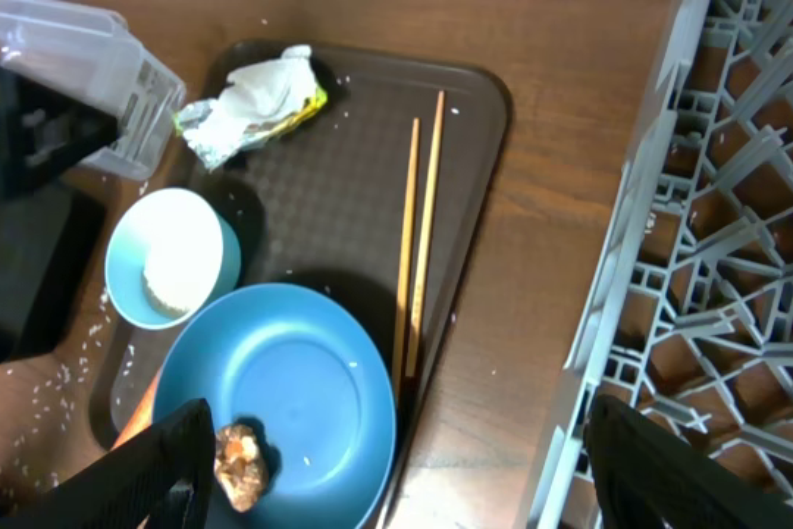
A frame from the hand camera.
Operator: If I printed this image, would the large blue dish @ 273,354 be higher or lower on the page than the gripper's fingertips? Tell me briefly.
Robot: The large blue dish @ 273,354 is higher in the image.
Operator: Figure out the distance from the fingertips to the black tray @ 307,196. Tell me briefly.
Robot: Close to 35.4 cm.
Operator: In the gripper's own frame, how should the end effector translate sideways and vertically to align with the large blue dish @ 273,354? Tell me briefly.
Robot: The gripper should go 11.3 cm left and 16.7 cm down.
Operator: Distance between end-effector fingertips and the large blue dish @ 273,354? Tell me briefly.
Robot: 33.0 cm away.
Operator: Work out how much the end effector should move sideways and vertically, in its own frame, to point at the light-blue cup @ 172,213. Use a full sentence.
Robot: It's 21.2 cm left and 6.7 cm down in the gripper's frame.
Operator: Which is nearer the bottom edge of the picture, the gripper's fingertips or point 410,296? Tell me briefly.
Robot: The gripper's fingertips are closer to the bottom edge than point 410,296.
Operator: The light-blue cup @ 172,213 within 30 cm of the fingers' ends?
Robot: no
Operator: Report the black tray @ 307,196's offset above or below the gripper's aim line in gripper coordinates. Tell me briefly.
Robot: Shift 5.2 cm down.
